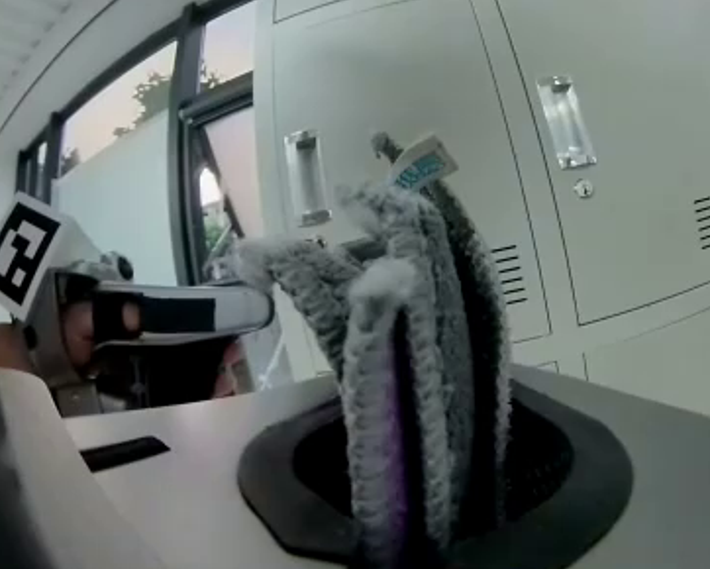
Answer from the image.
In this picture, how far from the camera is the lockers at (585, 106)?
0.209 m
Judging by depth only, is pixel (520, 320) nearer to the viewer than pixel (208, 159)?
Yes
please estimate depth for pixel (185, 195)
1.263 m
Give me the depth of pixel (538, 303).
0.263 m
